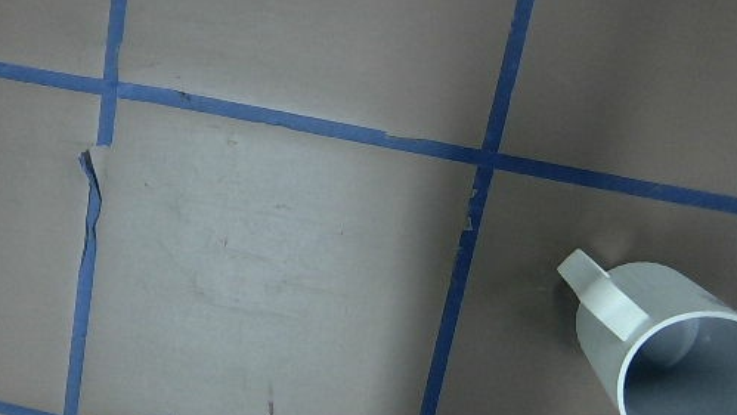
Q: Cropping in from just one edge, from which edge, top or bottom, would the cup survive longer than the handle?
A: top
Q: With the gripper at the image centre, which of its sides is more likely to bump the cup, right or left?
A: right
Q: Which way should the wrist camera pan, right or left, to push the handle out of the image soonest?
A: left
